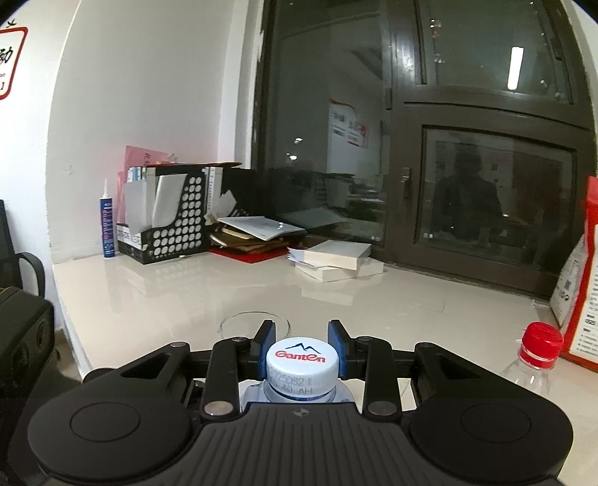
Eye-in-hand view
Does the camera see the black file holder at (172,217) at a greater distance than the white Ganten cap at (302,361)? (yes/no)
yes
From this vantage point, how far off is the point at (281,200)? Reply in plain English.
121.3 centimetres from the camera.
Range to the point at (307,377)? Reply in plain English.
Its depth is about 8.7 centimetres.
Is the point at (393,224) or is the point at (298,188) the farther one from the camera? Reply in plain English.
The point at (298,188) is deeper.
